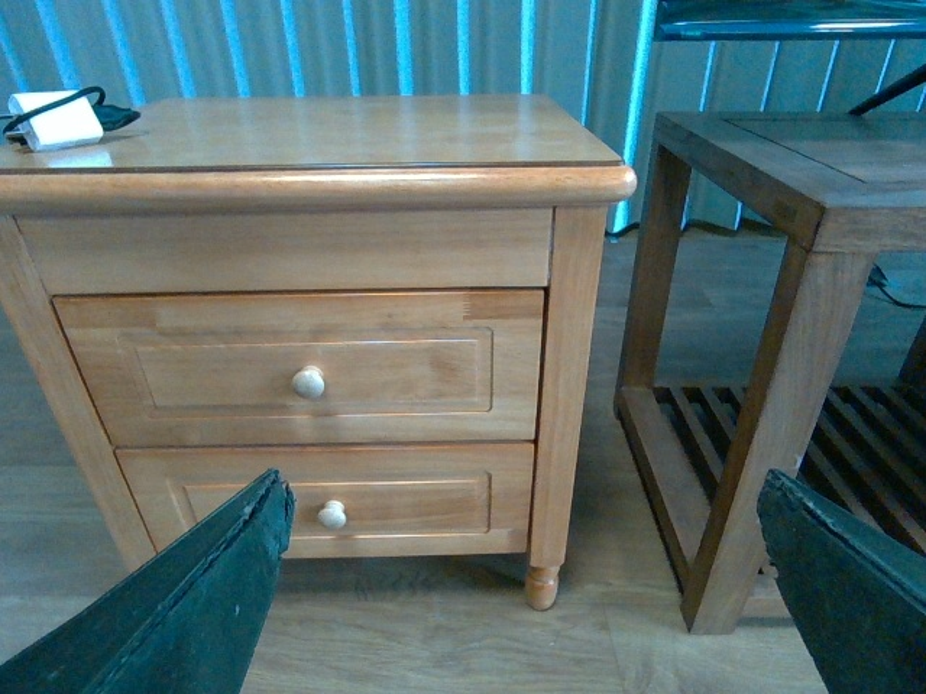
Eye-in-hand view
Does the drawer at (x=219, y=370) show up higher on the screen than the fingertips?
Yes.

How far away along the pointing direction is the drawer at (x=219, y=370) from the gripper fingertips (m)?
Roughly 0.316 m ahead of the tips.

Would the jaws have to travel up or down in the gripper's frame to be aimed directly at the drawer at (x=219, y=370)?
Move the gripper down.

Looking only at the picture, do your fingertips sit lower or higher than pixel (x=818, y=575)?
The fingertips are higher in the picture.

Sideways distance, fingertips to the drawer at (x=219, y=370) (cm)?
It comes to 20.6 cm left.

